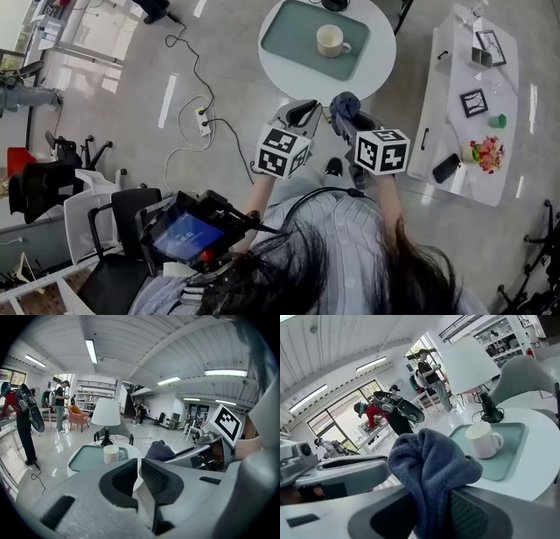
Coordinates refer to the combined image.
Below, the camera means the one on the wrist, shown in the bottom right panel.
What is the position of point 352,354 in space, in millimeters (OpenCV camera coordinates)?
(-1902, -1978, 2708)

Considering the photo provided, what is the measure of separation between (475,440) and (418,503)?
280 mm

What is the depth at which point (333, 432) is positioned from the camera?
3.86 meters

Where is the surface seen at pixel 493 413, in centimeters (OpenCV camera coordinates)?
(30.6, -5.7, 43.5)

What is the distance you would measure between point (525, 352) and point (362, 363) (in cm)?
456.9

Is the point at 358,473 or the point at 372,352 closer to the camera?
the point at 358,473

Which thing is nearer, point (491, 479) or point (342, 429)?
point (491, 479)

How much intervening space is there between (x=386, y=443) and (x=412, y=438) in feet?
11.58

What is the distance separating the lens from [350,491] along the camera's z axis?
9.8 centimetres

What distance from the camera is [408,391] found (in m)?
4.76

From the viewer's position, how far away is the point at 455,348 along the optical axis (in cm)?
34.1

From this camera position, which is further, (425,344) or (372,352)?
(425,344)

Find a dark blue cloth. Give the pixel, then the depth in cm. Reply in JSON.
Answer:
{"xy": [430, 460], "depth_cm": 9.7}

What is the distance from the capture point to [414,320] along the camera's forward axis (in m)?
2.67

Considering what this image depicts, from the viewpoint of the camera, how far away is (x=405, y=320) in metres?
2.52

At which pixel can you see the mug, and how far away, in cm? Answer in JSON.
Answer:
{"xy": [481, 440], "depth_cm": 30.3}

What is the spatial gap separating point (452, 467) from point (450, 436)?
1.633 feet

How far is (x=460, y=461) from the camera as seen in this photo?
3.74 inches

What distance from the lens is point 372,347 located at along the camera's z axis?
3.02 m
